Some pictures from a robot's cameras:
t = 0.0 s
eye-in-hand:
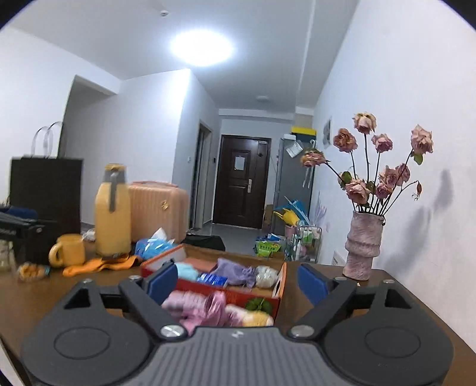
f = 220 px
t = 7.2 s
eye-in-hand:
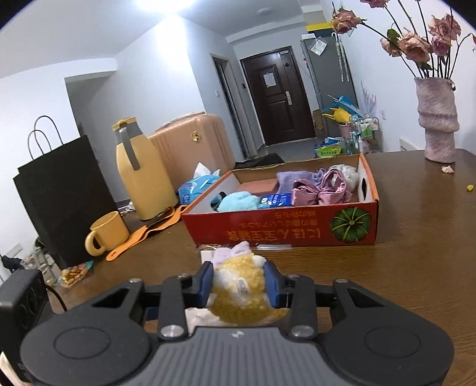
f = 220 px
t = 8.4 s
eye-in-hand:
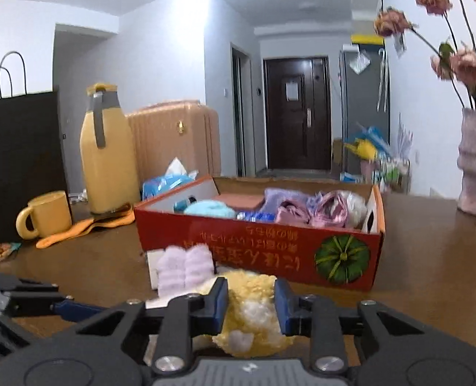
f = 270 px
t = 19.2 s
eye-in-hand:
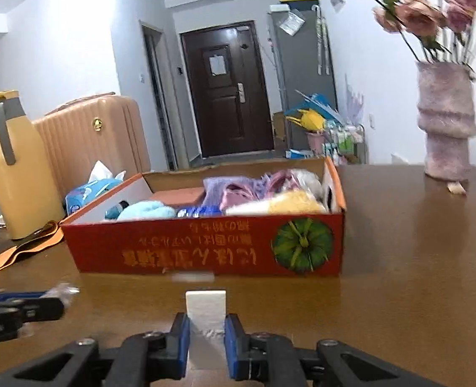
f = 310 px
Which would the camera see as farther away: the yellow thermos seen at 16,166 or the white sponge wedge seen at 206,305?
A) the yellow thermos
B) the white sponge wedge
A)
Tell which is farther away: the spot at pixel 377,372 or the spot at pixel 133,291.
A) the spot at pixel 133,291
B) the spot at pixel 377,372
A)
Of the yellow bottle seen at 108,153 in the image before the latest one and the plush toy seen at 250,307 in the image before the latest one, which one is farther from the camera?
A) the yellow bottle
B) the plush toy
A)
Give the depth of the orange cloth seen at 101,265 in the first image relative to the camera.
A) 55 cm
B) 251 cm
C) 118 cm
A)
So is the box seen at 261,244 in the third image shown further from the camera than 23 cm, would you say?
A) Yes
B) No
A)
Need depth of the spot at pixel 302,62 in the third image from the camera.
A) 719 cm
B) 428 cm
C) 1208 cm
B)
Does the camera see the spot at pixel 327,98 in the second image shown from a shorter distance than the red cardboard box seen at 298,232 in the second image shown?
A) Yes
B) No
B)
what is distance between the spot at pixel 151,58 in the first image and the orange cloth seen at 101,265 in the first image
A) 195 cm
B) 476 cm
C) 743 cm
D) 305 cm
D)
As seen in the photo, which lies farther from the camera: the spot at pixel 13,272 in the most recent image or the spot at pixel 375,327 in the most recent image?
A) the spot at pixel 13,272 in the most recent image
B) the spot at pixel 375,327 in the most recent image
A)
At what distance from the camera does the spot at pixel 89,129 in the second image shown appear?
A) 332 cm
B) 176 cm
A)
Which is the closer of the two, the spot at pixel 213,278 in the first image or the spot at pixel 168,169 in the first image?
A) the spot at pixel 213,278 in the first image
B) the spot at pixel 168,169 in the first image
A)
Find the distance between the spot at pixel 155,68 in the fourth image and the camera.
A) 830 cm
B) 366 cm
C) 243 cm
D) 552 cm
B)
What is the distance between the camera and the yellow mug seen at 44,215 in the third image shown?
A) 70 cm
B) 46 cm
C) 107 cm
B)
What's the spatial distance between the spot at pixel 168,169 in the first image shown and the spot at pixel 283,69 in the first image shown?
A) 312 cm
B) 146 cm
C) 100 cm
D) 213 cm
D)
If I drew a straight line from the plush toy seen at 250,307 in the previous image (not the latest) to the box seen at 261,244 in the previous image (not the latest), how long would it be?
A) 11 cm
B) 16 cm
B)
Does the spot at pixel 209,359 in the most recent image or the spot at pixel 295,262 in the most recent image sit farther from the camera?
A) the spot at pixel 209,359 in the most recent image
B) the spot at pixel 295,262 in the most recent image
B)
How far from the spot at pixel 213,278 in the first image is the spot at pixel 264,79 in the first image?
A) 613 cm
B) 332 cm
B)
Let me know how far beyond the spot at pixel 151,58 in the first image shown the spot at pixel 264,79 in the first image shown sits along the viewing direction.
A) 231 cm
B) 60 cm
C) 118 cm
B)
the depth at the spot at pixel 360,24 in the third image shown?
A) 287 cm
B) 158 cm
A)
